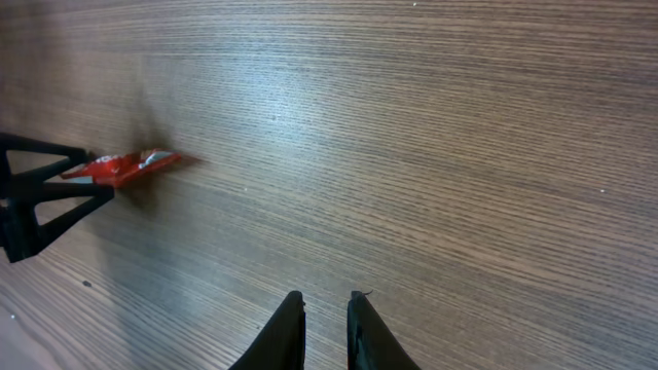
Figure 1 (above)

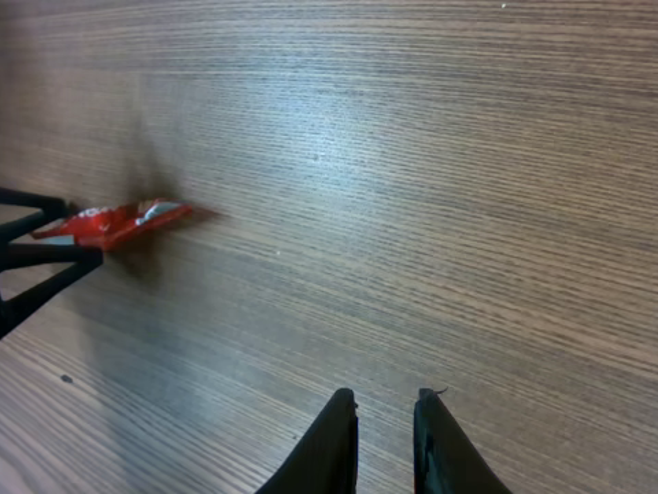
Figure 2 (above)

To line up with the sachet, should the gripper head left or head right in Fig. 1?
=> Left
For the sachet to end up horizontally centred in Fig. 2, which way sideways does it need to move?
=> Right
